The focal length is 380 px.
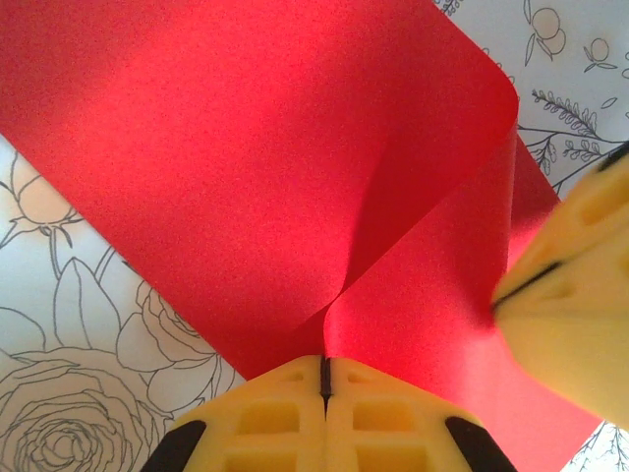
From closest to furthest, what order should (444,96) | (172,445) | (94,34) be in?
(172,445) < (94,34) < (444,96)

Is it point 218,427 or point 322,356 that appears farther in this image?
point 322,356

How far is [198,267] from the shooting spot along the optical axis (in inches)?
3.43

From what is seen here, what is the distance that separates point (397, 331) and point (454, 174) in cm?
4.4

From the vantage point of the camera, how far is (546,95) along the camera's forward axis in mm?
110

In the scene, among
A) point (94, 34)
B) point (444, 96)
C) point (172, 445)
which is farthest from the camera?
point (444, 96)

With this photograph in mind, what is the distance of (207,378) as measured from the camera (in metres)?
0.089

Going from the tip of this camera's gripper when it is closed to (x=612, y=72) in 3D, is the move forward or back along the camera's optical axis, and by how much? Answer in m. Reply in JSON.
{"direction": "forward", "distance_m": 0.022}

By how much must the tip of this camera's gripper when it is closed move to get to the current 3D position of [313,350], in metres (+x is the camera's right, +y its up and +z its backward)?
(-0.003, 0.006, -0.002)

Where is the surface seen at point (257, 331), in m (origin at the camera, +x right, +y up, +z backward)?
(-0.014, -0.023, -0.091)

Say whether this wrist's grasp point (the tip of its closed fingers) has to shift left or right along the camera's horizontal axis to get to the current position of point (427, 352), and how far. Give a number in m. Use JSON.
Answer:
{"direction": "right", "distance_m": 0.027}

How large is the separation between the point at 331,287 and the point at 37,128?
0.072 meters

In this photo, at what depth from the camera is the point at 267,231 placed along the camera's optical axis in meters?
0.091

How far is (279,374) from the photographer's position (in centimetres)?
8.0

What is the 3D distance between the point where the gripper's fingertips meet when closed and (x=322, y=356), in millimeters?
5

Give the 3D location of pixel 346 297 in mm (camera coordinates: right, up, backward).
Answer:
(7, -15, -97)

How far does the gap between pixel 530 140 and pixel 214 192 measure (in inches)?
3.50

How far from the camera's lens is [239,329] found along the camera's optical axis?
90 mm

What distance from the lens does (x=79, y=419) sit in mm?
83

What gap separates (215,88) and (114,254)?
0.043 meters

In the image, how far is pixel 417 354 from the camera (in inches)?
3.96

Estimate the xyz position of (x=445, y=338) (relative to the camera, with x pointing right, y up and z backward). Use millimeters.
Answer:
(34, -27, -102)

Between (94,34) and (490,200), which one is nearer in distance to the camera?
(94,34)

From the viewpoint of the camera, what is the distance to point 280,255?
0.092 meters

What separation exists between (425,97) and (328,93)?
26mm

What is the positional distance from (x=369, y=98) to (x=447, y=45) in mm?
27
